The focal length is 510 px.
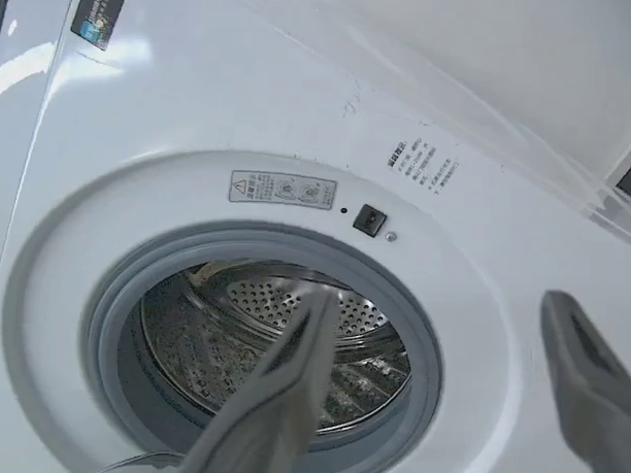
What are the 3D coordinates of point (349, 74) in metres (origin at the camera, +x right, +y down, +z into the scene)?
(0.023, -0.109, 0.355)

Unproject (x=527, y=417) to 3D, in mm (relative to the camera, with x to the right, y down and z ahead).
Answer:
(206, 180, 462)

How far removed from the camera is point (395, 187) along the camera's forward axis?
382 mm

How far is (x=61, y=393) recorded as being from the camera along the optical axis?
21.92 inches

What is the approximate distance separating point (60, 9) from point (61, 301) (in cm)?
24.9

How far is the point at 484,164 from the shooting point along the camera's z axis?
36.5cm

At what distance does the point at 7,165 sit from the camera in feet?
1.414

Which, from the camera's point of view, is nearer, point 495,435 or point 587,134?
point 495,435

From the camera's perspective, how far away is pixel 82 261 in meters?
0.481

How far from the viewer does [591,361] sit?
0.081m

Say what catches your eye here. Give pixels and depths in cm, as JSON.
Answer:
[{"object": "machine", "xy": [186, 116], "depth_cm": 38.7}]

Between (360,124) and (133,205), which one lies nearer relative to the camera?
(360,124)

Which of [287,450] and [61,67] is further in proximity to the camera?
[61,67]

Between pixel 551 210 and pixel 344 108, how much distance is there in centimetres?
17.4

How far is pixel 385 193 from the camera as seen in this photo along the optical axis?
1.325 feet

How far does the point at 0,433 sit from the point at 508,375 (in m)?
0.516

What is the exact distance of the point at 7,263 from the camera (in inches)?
18.57

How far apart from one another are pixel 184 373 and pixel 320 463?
184 millimetres
